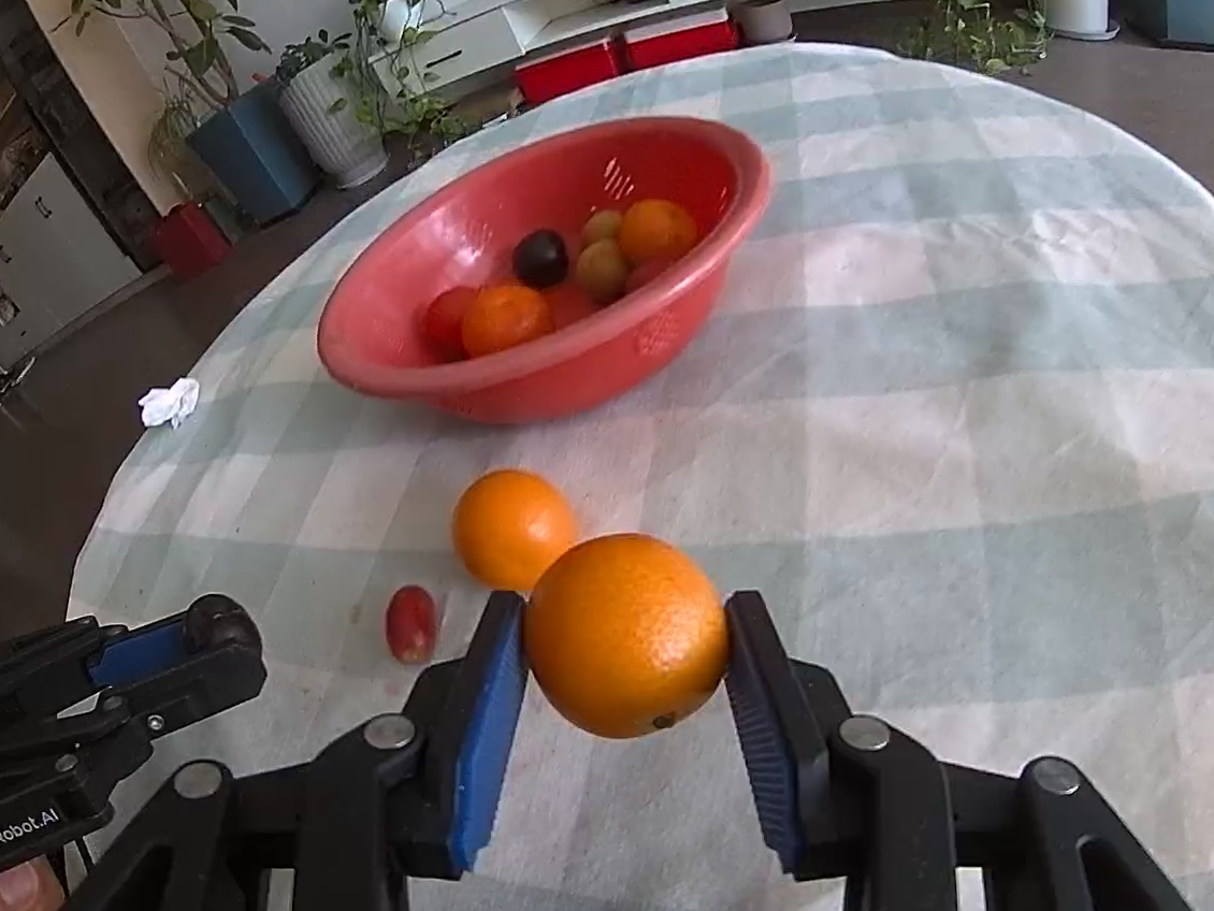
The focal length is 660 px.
1. Does the large orange at pixel (622,620) have a width below 2.5 inches?
yes
2. Which way does the green-white checked cloth at pixel (1035,460) need to move relative to the camera to reach the red colander bowl at pixel (456,237), farther or closer?
farther
3. in the frame, does the red colander bowl at pixel (456,237) sit left or right of the green-white checked cloth at pixel (1035,460)?
left
4. Pretend the robot grabs the large orange at pixel (622,620) and brings it to the green-white checked cloth at pixel (1035,460). Does the gripper carry it left or right in the frame?
right
5. On screen, must the large orange at pixel (622,620) move down or up to reach the red colander bowl at pixel (456,237)?
up
6. The red colander bowl at pixel (456,237) remains still. In the picture, must the green-white checked cloth at pixel (1035,460) travel down or up to get to it?
up
7. Looking at the green-white checked cloth at pixel (1035,460), would the large orange at pixel (622,620) have to come closer to the camera or go farther from it to end up there?
farther
